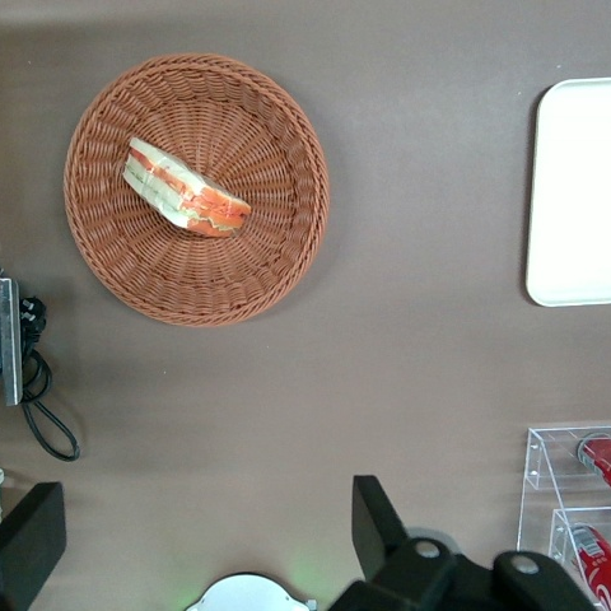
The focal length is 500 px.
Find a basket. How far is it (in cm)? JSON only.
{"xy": [206, 108], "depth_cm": 55.6}
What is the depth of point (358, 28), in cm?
55.2
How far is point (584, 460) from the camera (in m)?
0.668
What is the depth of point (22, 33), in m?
0.553
